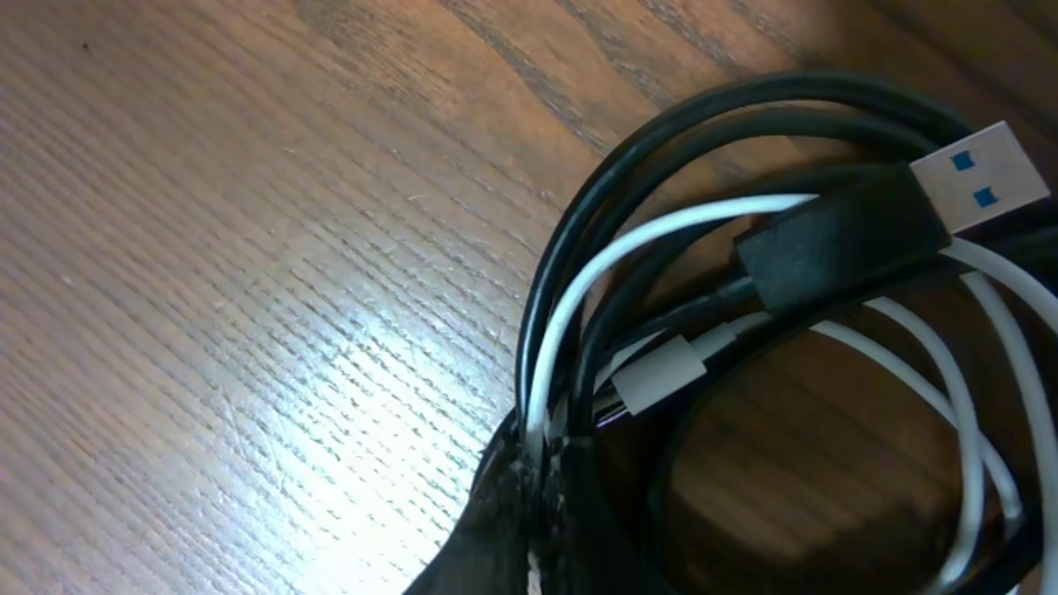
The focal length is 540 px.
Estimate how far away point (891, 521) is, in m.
0.105
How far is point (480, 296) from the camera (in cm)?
11.3
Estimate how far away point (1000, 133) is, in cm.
7.6
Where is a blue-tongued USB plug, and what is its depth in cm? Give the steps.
Pixel: (977, 174)
Edge pixels: (961, 139), (996, 215)
Apparent span = sqrt((996 - 961)^2 + (215 - 139)^2) = 84 px
Actual span ≈ 1.2 cm
Depth = focal length * actual span / apparent span = 540 * 1.2 / 84 = 7.7 cm
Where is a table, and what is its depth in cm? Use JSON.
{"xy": [248, 248], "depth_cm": 12.0}
